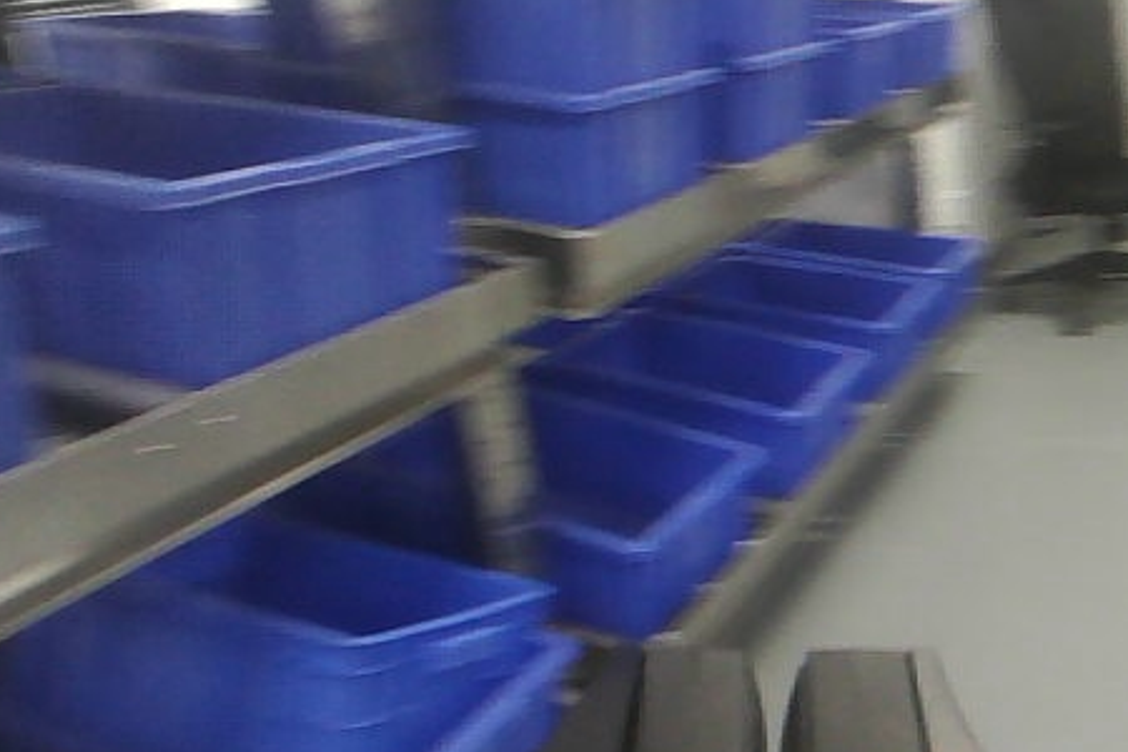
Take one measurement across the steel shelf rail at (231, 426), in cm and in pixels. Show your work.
Real span ~ 9.3 cm
Opposite edges: (212, 389), (267, 496)
Span in pixels = sqrt((267 - 212)**2 + (496 - 389)**2) = 120 px
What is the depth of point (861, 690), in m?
0.110
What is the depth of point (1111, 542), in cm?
227.3
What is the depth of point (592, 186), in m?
1.404
